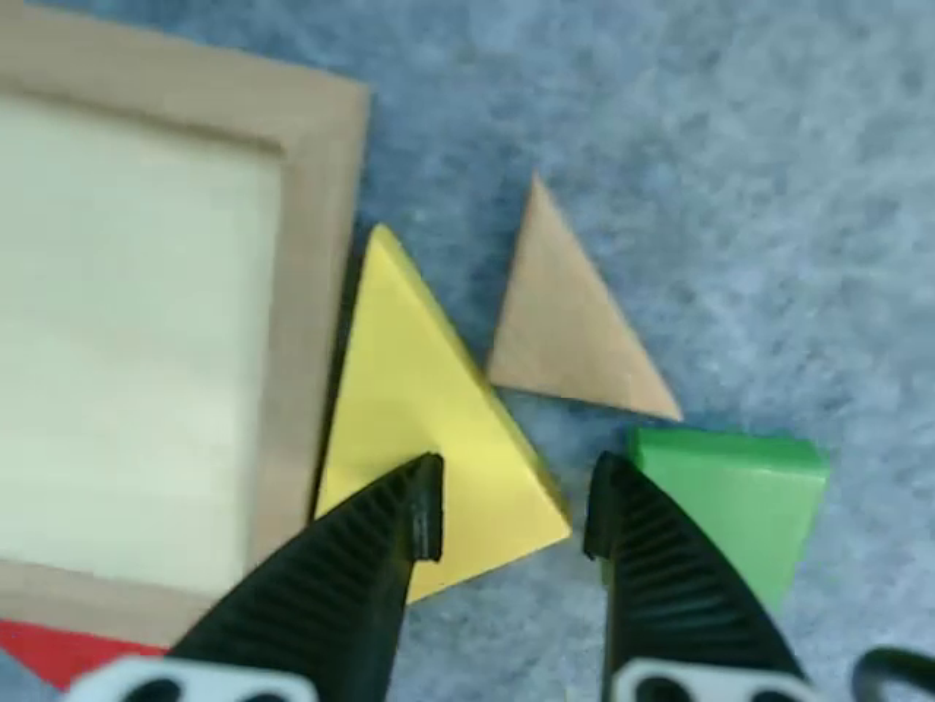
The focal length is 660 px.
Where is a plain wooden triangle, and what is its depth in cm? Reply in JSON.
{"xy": [564, 329], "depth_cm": 10.5}
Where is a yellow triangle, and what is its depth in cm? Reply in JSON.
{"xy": [417, 410], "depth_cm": 11.4}
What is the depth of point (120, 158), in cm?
10.1
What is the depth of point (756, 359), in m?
0.116
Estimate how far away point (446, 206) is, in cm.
10.5
